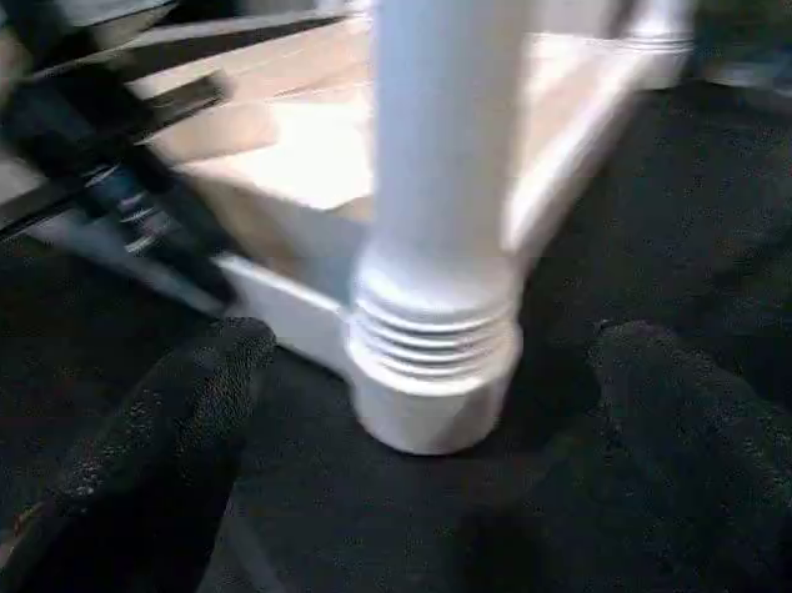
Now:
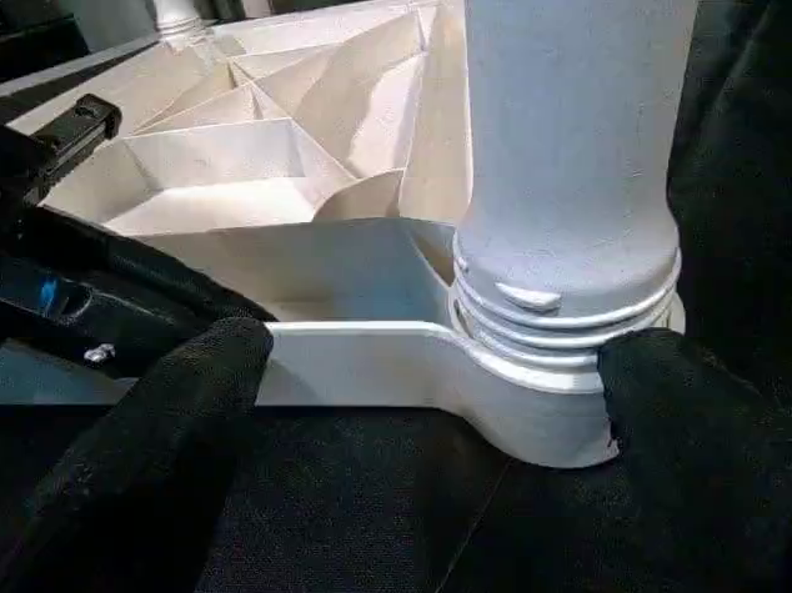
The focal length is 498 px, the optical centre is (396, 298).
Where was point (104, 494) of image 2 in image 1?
on the gripper
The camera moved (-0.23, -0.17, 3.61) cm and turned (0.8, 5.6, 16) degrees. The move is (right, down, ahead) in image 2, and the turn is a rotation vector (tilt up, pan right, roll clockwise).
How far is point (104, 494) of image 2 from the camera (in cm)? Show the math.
Match in image 1: it moves with the camera, so can't triangulate
Estimated depth ≈ 5.6 cm
